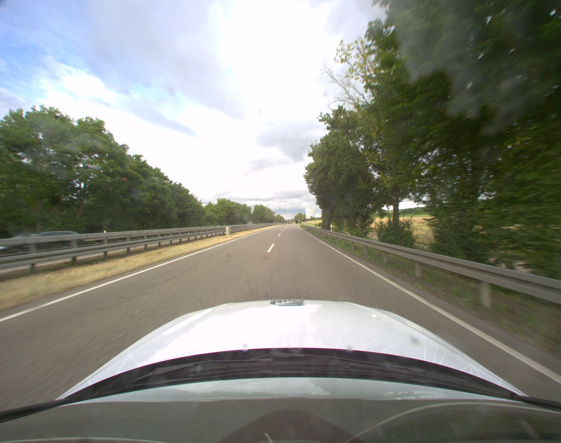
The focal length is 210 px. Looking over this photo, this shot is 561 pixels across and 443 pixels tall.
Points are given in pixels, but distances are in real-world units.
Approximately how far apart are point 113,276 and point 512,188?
10830 mm

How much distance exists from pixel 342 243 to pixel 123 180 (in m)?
22.2

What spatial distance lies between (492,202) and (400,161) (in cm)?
378

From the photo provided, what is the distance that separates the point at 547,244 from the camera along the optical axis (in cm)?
441

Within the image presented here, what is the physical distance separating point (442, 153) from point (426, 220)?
2.44m

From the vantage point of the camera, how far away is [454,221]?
24.7ft

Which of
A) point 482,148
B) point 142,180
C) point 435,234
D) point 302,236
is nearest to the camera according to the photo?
point 482,148

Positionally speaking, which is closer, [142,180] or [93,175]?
[93,175]

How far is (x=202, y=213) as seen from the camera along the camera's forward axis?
48142 millimetres

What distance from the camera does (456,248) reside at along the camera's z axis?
274 inches

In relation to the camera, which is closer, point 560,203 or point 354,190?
point 560,203

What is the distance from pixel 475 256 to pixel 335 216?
2187cm

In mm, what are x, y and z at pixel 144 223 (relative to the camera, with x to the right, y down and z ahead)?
(-20694, 547, 30935)

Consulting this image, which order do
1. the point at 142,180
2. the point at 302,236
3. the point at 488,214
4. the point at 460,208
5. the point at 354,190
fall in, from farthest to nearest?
the point at 142,180
the point at 302,236
the point at 354,190
the point at 460,208
the point at 488,214

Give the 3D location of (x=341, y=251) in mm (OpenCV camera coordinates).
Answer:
(2835, 1537, 10454)

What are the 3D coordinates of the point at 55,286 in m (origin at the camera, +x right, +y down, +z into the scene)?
(-5.40, 1.54, 4.94)

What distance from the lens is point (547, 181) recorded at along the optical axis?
4307 millimetres

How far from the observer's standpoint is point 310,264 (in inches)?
291

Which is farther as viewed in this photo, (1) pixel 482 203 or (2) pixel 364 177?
(2) pixel 364 177

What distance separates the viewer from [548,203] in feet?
14.6

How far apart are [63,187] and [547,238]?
1254 inches

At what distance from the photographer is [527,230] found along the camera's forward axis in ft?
16.0

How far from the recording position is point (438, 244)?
7540 millimetres
